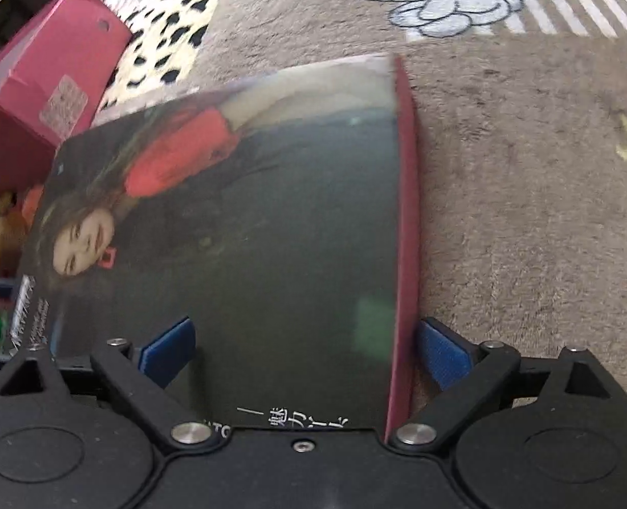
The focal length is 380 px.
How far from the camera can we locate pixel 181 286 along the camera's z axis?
159 millimetres

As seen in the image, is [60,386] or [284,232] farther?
[284,232]

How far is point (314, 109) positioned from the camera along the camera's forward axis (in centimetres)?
16.7

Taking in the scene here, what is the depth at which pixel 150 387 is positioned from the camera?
0.228 ft

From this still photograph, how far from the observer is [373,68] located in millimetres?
164

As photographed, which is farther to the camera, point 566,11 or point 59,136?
point 59,136

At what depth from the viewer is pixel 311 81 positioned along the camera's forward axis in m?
0.175

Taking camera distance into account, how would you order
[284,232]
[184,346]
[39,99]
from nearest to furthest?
1. [184,346]
2. [284,232]
3. [39,99]

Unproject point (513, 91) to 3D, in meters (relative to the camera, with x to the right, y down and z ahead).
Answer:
(0.107, -0.085, 0.167)

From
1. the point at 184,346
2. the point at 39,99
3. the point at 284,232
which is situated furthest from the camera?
the point at 39,99

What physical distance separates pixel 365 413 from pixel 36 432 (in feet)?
0.315

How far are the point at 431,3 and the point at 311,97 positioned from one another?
135 millimetres

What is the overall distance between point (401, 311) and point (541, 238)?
7.2 cm

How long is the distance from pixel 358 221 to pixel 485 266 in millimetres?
57

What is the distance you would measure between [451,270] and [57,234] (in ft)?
0.780

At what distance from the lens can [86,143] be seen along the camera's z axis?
23.9 cm

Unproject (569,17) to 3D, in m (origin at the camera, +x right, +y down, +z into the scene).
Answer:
(0.170, -0.152, 0.169)

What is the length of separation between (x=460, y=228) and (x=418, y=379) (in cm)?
6.7

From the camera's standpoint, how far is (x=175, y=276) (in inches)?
6.39

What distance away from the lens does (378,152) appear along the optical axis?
14.7 cm

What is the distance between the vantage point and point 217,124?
188 mm

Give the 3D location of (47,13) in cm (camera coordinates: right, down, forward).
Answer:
(-32.4, -28.9, 30.5)

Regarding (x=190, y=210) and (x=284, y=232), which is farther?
(x=190, y=210)
